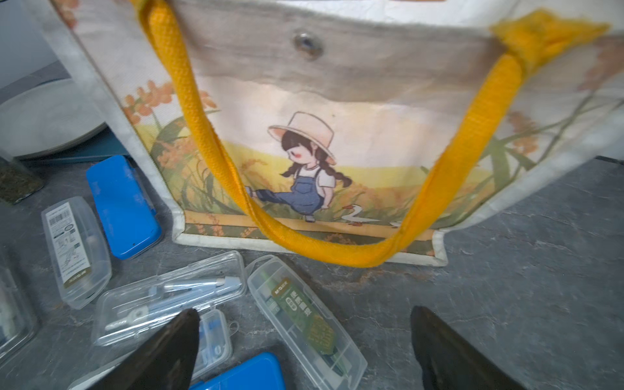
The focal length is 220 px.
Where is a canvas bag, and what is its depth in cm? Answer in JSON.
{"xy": [378, 100], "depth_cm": 12.7}
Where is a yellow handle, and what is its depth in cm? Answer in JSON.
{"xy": [536, 38], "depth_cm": 7.1}
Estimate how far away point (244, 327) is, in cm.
21.4
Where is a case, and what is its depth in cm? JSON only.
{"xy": [135, 307], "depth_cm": 21.3}
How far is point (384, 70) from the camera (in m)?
0.103
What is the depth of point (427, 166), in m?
0.159
